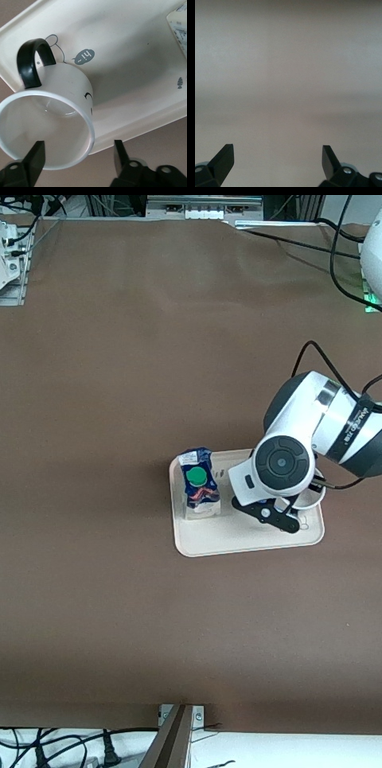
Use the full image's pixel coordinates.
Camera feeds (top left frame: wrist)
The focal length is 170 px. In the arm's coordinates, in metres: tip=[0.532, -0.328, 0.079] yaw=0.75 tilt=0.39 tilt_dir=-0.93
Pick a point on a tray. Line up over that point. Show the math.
Tray: at (133, 16)
Spot straight below the gripper: (81, 133)
Error right in the picture ≈ 0.058 m
Error up in the picture ≈ 0.110 m
Picture right, in the arm's axes = (cos(yaw), sin(yaw)) = (cos(0.75), sin(0.75)) = (0.732, 0.682)
Picture up, in the arm's axes = (-sin(yaw), cos(yaw)) = (-0.682, 0.732)
Move = error right × picture right + error up × picture up = 0.058 × (0.732, 0.682) + 0.110 × (-0.682, 0.732) = (-0.033, 0.120) m
Goal = tip + move = (0.532, -0.328) + (-0.033, 0.120) = (0.499, -0.208) m
Distance to move = √((-0.033)² + 0.120²) = 0.124 m
Lined up to begin with (within 0.02 m)? 0.124 ≥ 0.02, so no
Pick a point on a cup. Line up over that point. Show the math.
Cup: at (58, 108)
Spot straight below the gripper: (81, 133)
Error right in the picture ≈ -0.038 m
Error up in the picture ≈ -0.010 m, ignoring height (the point only appears above the landing spot because of the viewpoint)
Picture right, in the arm's axes = (cos(yaw), sin(yaw)) = (cos(0.75), sin(0.75)) = (0.732, 0.682)
Picture up, in the arm's axes = (-sin(yaw), cos(yaw)) = (-0.682, 0.732)
Move = error right × picture right + error up × picture up = -0.038 × (0.732, 0.682) + (-0.010) × (-0.682, 0.732) = (-0.021, -0.033) m
Goal = tip + move = (0.532, -0.328) + (-0.021, -0.033) = (0.511, -0.361) m
Distance to move = √((-0.021)² + (-0.033)²) = 0.039 m
Lined up to begin with (within 0.02 m)? 0.039 ≥ 0.02, so no
